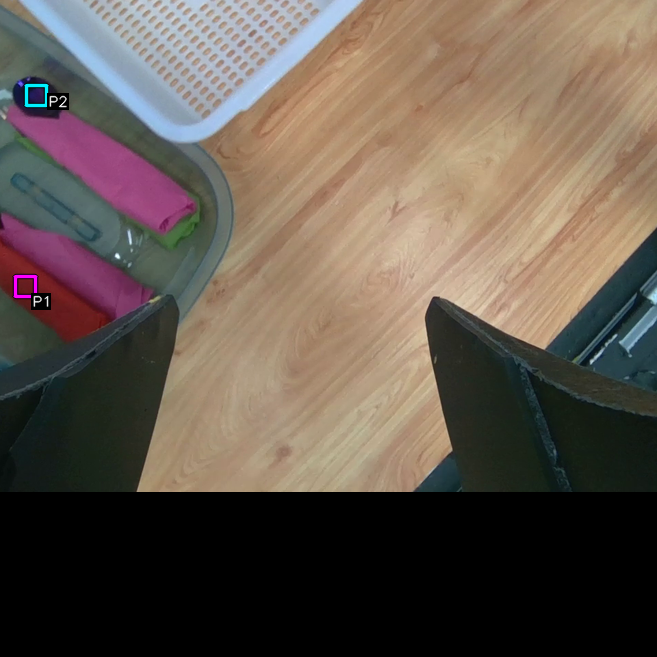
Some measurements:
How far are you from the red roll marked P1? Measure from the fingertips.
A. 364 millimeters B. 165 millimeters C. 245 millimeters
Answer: A
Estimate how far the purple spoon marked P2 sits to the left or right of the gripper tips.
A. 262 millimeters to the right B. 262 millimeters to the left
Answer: B
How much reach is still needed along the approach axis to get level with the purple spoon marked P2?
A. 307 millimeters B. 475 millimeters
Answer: A
